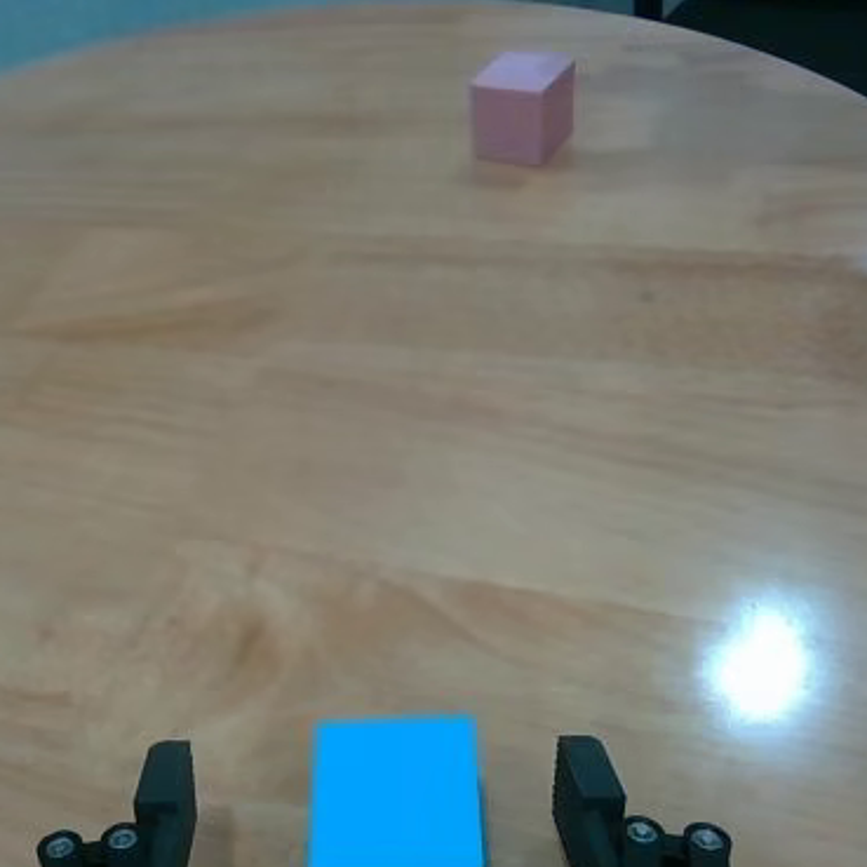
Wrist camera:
> Would you mind estimating how wide the pink block is in centimetres? Answer in JSON.
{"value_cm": 3.8}
